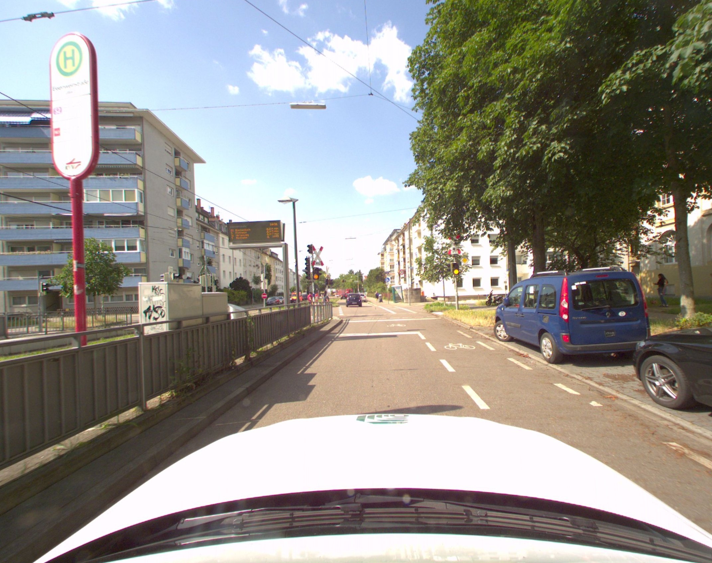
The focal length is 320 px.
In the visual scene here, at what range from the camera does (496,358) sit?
264 inches

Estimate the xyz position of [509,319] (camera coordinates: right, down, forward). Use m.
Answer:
(4.00, 0.97, 8.06)

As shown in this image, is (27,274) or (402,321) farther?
(27,274)

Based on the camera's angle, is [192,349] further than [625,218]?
No

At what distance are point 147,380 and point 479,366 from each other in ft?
17.4

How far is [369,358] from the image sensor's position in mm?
7228

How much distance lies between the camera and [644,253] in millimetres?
15885

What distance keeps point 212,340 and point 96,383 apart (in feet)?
6.57

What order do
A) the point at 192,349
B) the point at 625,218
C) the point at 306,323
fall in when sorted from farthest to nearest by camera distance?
the point at 625,218, the point at 306,323, the point at 192,349

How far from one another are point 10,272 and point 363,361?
4986 cm

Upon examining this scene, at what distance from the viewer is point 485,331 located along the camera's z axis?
1093 cm

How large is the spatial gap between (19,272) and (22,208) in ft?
23.1

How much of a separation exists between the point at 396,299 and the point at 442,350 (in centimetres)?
3437

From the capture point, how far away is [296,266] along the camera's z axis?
1129 cm

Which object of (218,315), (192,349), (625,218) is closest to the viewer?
(192,349)

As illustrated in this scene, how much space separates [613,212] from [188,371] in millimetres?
19289

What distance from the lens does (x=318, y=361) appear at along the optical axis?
23.3 ft

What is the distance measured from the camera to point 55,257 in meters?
37.5

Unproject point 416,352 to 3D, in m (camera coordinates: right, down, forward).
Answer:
(1.51, 1.73, 7.78)

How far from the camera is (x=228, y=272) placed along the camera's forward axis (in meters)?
67.2

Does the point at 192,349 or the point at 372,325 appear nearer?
the point at 192,349

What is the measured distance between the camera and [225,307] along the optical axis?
19.0ft

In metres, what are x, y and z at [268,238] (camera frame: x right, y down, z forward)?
(-2.64, -1.29, 10.11)
